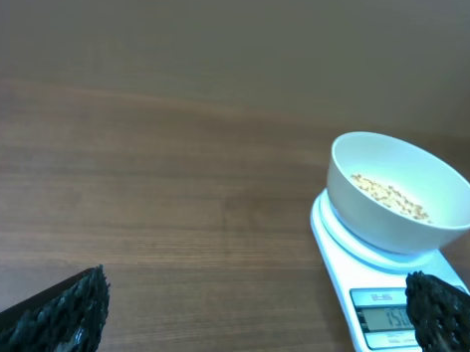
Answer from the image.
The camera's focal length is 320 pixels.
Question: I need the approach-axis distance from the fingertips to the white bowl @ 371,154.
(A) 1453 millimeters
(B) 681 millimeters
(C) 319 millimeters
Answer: C

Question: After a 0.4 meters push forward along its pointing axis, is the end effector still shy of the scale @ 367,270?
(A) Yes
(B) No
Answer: B

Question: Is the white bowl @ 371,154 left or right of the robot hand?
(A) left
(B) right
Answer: B

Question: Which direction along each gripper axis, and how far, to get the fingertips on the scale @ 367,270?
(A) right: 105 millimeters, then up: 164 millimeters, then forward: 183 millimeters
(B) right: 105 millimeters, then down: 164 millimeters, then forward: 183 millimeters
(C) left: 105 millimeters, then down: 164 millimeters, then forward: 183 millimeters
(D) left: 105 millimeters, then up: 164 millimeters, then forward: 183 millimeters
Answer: B

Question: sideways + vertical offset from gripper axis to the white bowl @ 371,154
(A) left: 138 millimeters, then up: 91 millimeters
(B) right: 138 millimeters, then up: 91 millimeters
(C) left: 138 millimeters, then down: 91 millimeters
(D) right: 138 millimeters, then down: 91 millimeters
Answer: D

